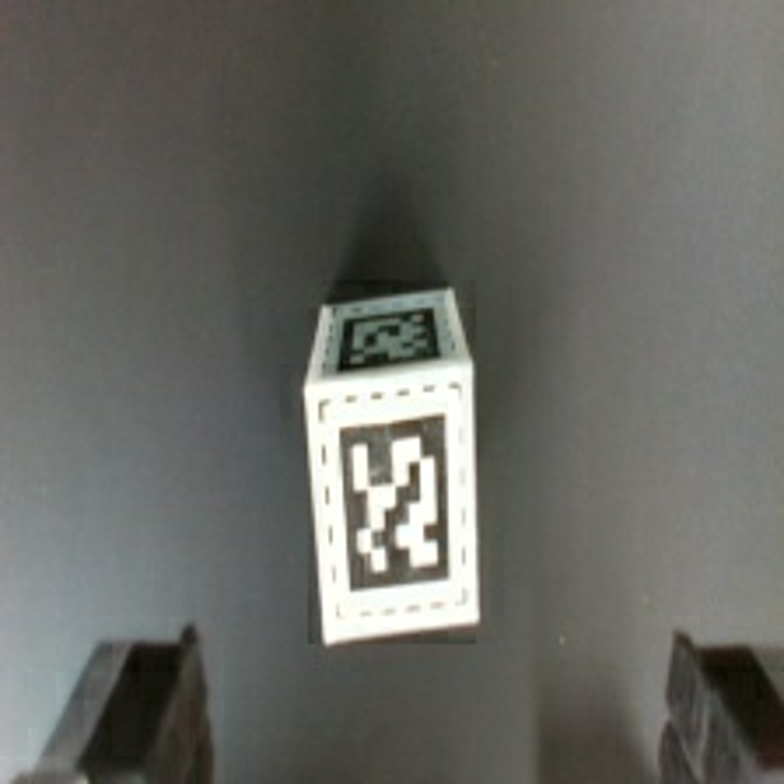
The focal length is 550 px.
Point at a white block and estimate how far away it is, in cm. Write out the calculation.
Location: (390, 379)
Endpoints: (314, 472), (474, 460)
Size in pixels = sqrt((474 - 314)^2 + (472 - 460)^2) = 160 px
True size ≈ 3.0 cm
Depth = focal length * true size / size in pixels = 550 * 3.0 / 160 = 10.3 cm
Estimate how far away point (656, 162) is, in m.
0.12
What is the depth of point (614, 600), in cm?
14.3
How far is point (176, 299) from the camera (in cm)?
12.5
